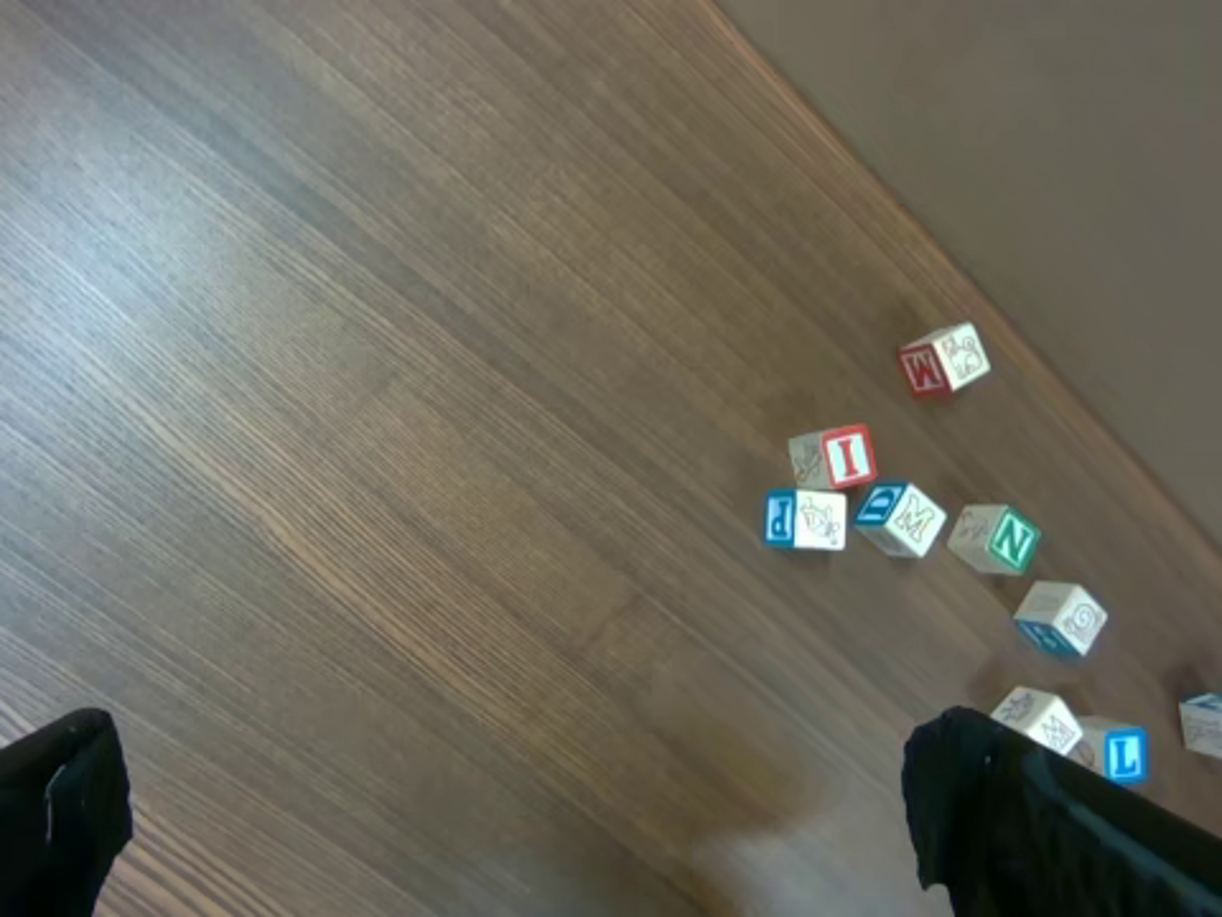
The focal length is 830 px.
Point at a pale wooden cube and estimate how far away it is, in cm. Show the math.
Pixel: (1057, 615)
Edges: (1043, 648), (1078, 586)
Apparent size = sqrt((1078 - 1043)^2 + (648 - 586)^2) = 71 px
Physical size: about 4.2 cm
Distance from the camera = focal length * physical size / apparent size = 830 * 4.2 / 71 = 49.1 cm
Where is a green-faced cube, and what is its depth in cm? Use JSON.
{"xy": [996, 536], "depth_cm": 46.1}
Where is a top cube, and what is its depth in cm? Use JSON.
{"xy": [945, 360], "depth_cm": 45.9}
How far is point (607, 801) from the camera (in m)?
0.420
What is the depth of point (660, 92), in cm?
45.8
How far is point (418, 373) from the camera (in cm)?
41.0
